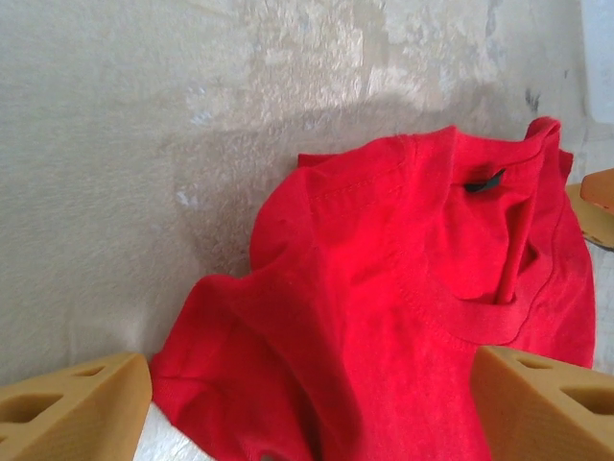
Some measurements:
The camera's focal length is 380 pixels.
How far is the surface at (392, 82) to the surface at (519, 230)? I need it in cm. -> 10.4 cm
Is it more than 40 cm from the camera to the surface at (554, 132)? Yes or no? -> No
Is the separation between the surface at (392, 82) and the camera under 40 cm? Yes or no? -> Yes
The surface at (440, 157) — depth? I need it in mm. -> 146 mm
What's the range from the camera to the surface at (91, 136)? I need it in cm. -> 9.0 cm
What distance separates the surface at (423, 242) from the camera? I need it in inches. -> 5.9 in
